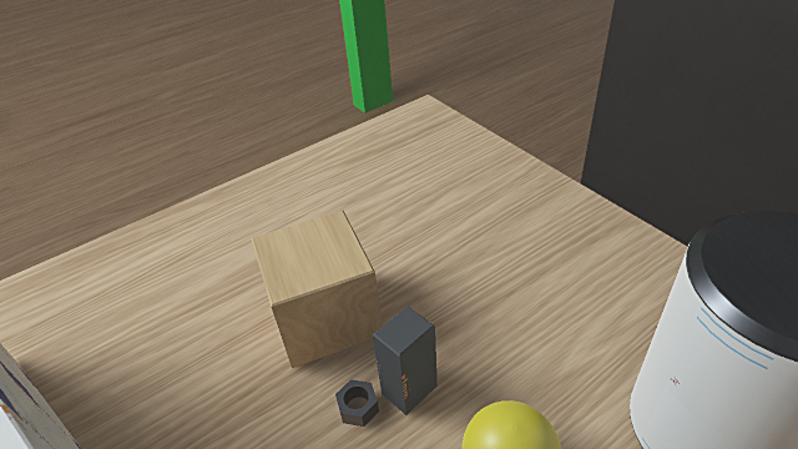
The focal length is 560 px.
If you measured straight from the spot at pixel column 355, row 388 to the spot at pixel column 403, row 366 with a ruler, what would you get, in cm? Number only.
4.5
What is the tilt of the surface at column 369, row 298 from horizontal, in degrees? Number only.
90
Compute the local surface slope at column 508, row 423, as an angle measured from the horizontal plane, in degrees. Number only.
9
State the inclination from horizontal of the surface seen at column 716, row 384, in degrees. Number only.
90
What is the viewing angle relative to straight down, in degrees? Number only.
48
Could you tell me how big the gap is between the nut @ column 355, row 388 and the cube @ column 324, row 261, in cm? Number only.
2.6
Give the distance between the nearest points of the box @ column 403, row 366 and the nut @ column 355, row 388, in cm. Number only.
0.4
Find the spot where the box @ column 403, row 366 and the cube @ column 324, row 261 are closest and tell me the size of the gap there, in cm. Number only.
2.7
